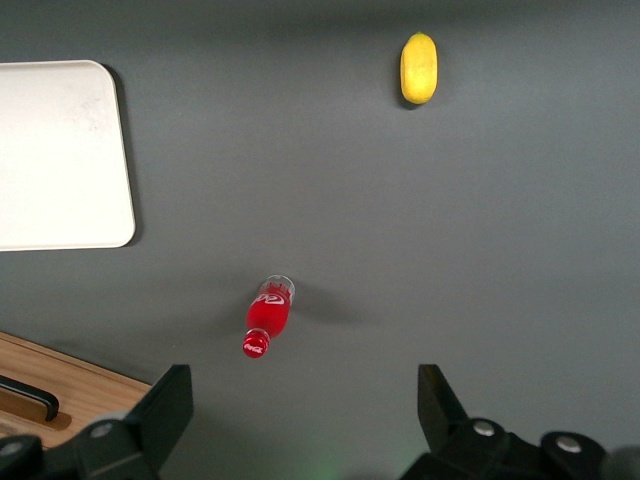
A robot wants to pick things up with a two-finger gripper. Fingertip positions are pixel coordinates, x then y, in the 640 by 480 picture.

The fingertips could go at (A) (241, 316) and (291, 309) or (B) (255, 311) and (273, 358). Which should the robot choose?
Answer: B

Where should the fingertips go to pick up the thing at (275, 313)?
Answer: [[238, 319], [282, 348]]

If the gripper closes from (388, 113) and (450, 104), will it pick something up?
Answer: No

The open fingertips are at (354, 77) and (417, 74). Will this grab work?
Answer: No

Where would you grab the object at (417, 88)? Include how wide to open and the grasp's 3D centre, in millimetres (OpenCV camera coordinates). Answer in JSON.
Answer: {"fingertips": [[391, 70], [440, 69]], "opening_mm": 67, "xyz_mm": [126, -235, 528]}

